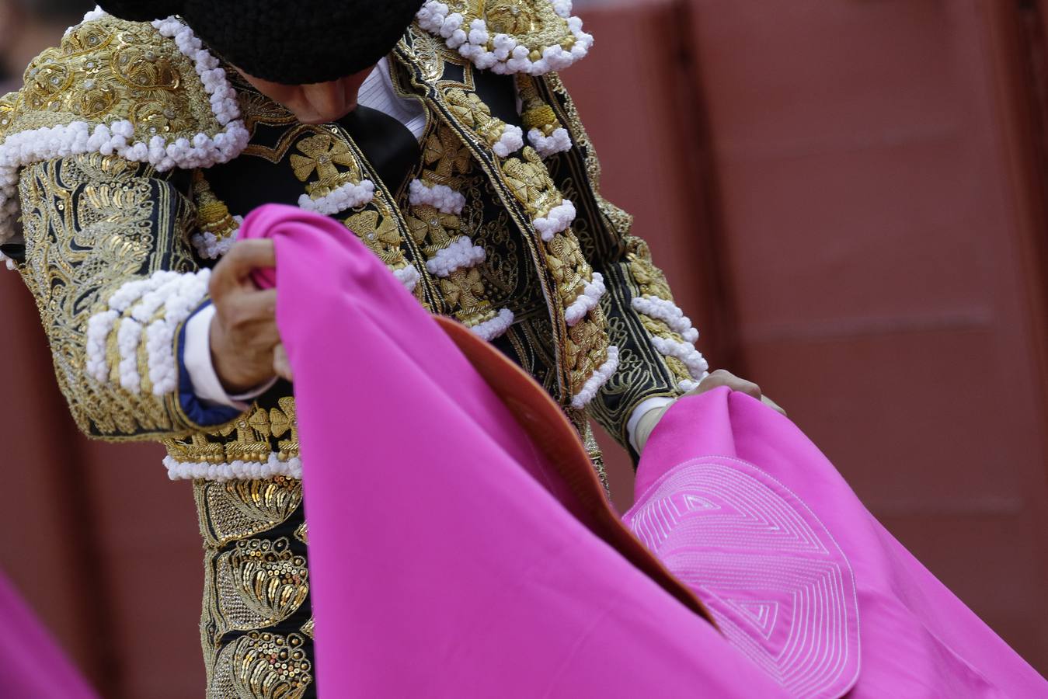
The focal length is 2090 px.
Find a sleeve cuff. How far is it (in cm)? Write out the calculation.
Position in the image: (203, 374)
Edge pixels: (193, 311), (213, 425)
Apparent span = sqrt((213 - 193)^2 + (425 - 311)^2) = 116 px
True span: about 9.1 cm
Depth = focal length * true span / apparent span = 2090 * 9.1 / 116 = 164.0 cm
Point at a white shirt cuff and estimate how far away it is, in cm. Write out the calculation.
Position in the image: (207, 369)
Edge pixels: (186, 323), (240, 410)
Apparent span = sqrt((240 - 186)^2 + (410 - 323)^2) = 102 px
True span: about 8.0 cm
Depth = focal length * true span / apparent span = 2090 * 8.0 / 102 = 163.9 cm
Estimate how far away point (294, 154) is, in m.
2.00
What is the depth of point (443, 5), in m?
2.14
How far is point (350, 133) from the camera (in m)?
2.04
